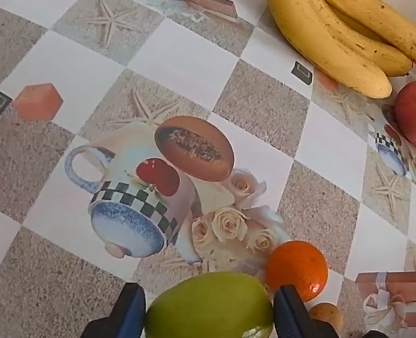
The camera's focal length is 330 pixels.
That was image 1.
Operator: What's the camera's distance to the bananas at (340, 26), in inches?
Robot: Roughly 11.2 inches
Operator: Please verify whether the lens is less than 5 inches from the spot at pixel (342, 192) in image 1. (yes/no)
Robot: No
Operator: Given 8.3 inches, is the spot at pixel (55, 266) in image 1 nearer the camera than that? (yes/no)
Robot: Yes
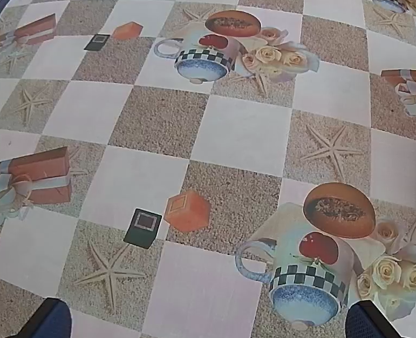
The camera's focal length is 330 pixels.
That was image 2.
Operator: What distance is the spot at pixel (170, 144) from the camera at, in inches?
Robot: Roughly 9.5 inches
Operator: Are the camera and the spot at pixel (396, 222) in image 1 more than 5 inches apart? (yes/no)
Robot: Yes
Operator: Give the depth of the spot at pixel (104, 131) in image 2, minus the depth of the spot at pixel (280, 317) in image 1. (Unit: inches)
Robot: 5.8 inches
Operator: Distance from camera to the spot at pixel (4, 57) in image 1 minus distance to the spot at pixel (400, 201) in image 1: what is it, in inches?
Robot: Roughly -3.0 inches
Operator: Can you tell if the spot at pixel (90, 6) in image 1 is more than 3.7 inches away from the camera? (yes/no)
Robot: Yes
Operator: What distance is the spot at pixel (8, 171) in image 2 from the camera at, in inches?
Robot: Roughly 9.5 inches
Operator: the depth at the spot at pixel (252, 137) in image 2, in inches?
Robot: Roughly 9.4 inches
